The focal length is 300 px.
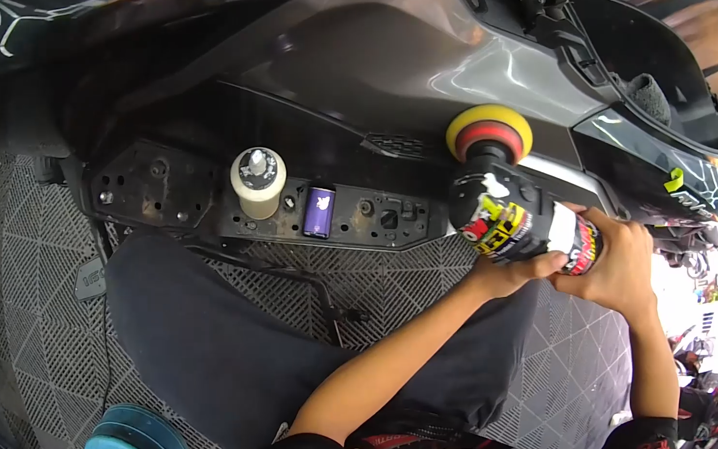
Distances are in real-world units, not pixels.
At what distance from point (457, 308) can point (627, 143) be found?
0.982 feet

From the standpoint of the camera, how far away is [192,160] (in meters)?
0.346

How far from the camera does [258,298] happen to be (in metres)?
0.662

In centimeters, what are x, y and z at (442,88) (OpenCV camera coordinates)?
(8.0, -13.2, 26.0)

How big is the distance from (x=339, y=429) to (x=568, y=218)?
0.330m

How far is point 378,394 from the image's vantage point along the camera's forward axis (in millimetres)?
307

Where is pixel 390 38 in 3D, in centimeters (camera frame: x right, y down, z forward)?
(2.5, -16.2, 22.3)

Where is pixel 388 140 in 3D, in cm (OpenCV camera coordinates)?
(3.6, -10.4, 36.0)

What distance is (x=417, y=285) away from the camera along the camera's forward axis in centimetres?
82.4

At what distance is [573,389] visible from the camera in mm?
1056

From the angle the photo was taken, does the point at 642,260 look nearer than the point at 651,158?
Yes

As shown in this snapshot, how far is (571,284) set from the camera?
247 millimetres

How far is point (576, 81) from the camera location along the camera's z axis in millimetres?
234

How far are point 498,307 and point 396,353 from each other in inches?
10.12

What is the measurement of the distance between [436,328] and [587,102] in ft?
1.019

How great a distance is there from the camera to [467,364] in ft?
1.422

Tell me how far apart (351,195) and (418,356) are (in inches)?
10.74

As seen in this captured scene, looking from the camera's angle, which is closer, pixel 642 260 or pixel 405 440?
pixel 642 260

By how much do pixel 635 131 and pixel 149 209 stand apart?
0.590m

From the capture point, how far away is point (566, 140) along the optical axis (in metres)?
0.274
